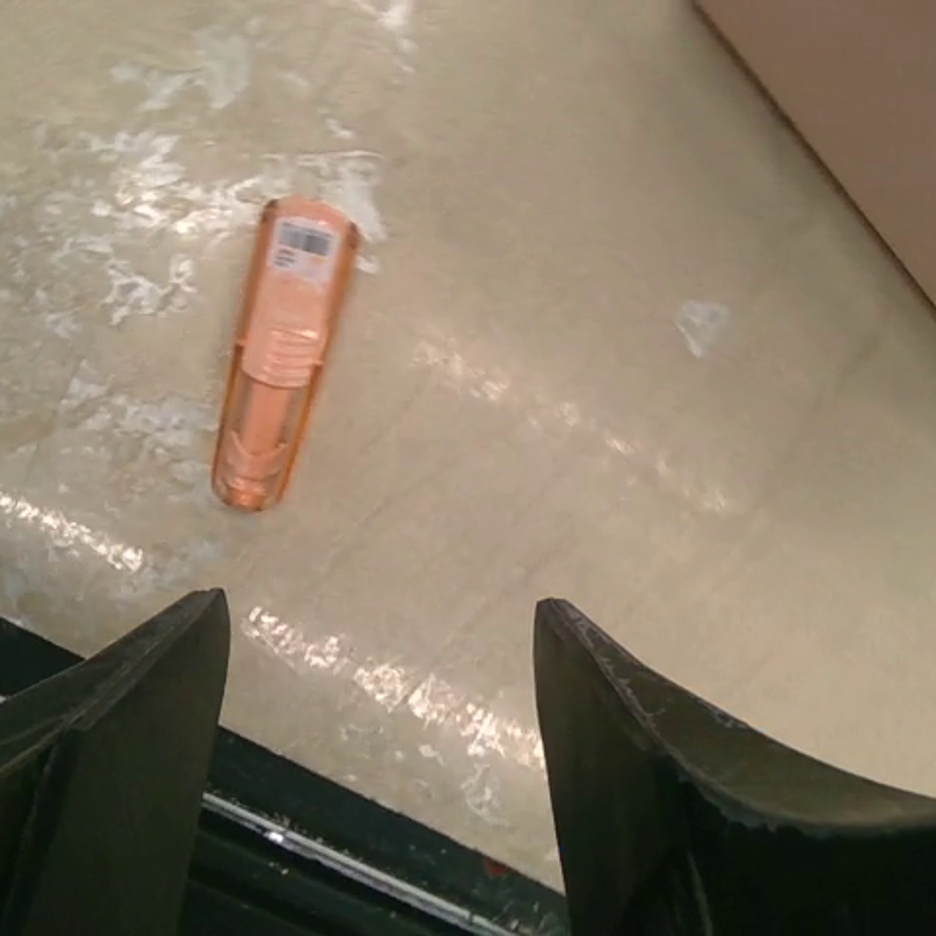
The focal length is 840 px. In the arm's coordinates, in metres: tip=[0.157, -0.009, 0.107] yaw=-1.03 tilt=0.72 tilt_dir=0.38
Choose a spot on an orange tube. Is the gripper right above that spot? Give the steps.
Orange tube: pixel (277, 351)
Going straight down, the gripper lands at: (347, 507)
Gap right in the image ≈ -0.019 m
Gap up in the image ≈ 0.045 m
Image right, in the arm's axes = (cos(yaw), sin(yaw)) = (cos(-1.03), sin(-1.03)) = (0.515, -0.857)
Image up, in the arm's axes = (-sin(yaw), cos(yaw)) = (0.857, 0.515)
Move = gap right · image right + gap up · image up = -0.019 · (0.515, -0.857) + 0.045 · (0.857, 0.515) = (0.029, 0.039) m
Target = tip + move = (0.157, -0.009) + (0.029, 0.039) = (0.186, 0.030) m
Length of the move = √(0.029² + 0.039²) = 0.049 m
Lined up (within 0.02 m)? 0.049 ≥ 0.02, so no
